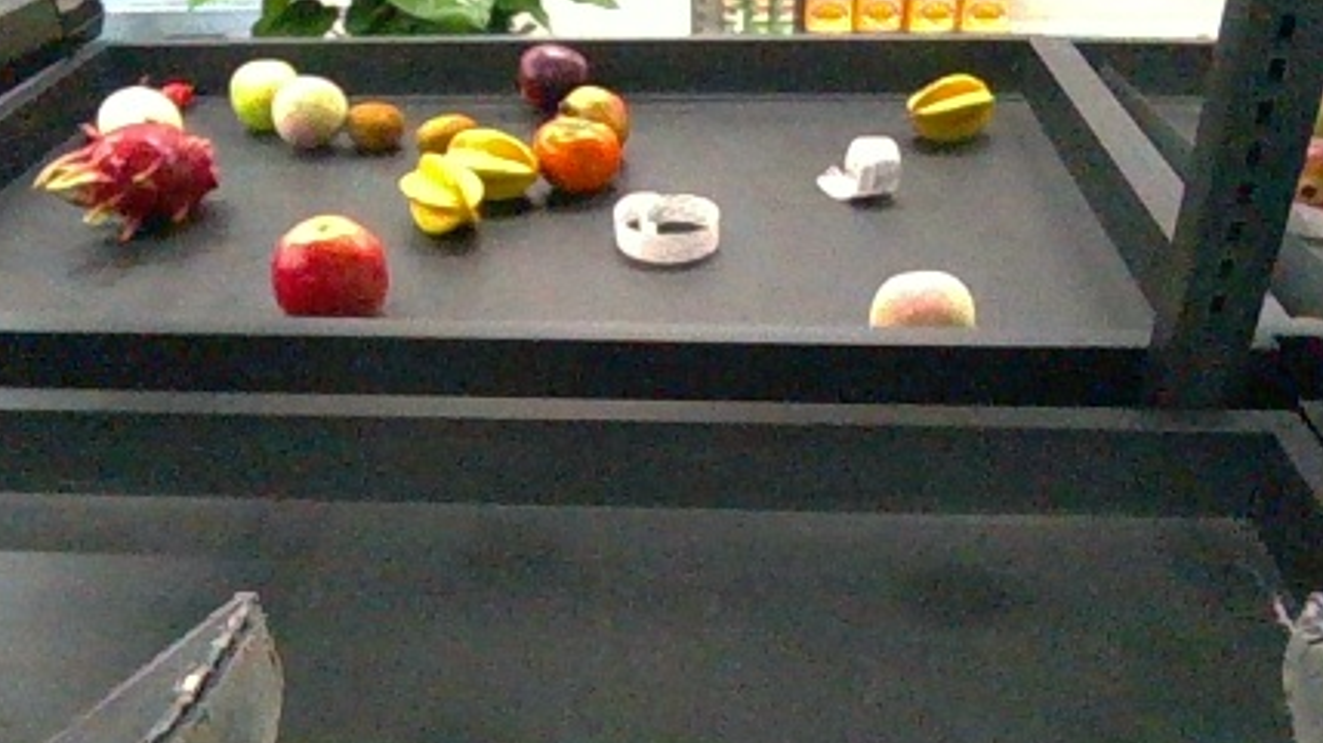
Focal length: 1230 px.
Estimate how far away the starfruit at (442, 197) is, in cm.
126.2
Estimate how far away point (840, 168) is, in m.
1.28
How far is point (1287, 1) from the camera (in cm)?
66.6
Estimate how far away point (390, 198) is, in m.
1.27
